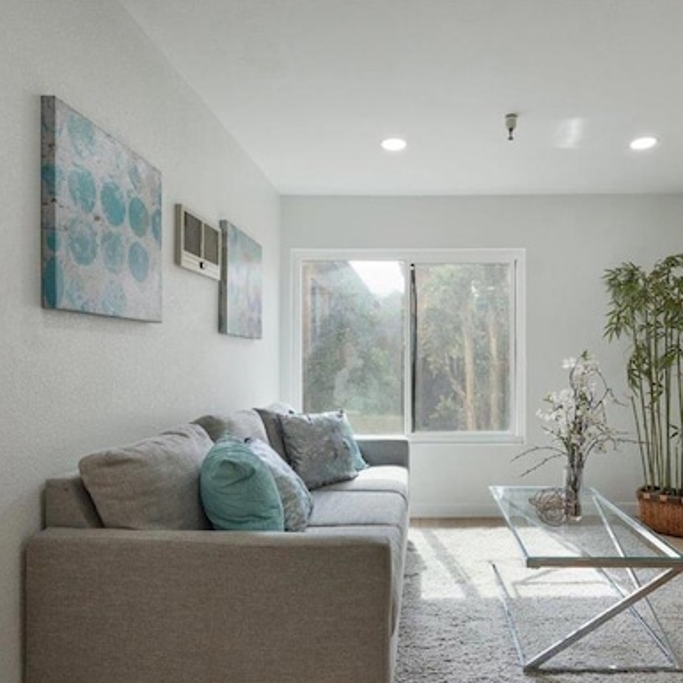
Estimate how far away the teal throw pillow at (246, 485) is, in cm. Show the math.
Edge pixels: (239, 438), (239, 531)
Real span: about 29.5 cm
Span in the image = 531 - 438 = 93 px
Focal length: about 580 px
Distance from the camera = focal length * real span / span in the image = 580 * 29.5 / 93 = 184.0 cm
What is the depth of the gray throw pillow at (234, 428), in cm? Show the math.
Edge pixels: (195, 423), (262, 421)
Real span: about 30.6 cm
Span in the image = sqrt((262 - 195)^2 + (423 - 421)^2) = 67 px
Distance from the camera = focal length * real span / span in the image = 580 * 30.6 / 67 = 264.9 cm
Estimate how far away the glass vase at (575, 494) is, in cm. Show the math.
Edge pixels: (575, 461), (571, 519)
Real span: about 26.6 cm
Span in the image = sqrt((575 - 571)^2 + (519 - 461)^2) = 58 px
Distance from the camera = focal length * real span / span in the image = 580 * 26.6 / 58 = 266.0 cm
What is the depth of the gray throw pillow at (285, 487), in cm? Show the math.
Edge pixels: (258, 439), (301, 531)
Real span: about 37.9 cm
Span in the image = sqrt((301 - 258)^2 + (531 - 439)^2) = 102 px
Distance from the camera = focal length * real span / span in the image = 580 * 37.9 / 102 = 215.5 cm
